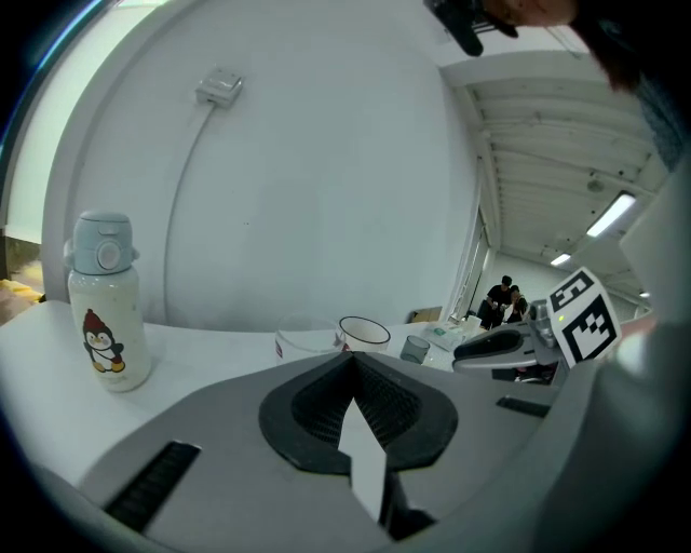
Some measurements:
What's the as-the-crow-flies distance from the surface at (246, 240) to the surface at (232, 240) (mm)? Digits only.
32
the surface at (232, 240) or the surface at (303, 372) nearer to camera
surface at (303, 372)
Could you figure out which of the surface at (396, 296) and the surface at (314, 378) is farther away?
surface at (396, 296)
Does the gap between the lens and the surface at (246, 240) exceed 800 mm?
no
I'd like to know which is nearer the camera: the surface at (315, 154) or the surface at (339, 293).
surface at (315, 154)
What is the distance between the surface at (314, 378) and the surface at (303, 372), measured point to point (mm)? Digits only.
9
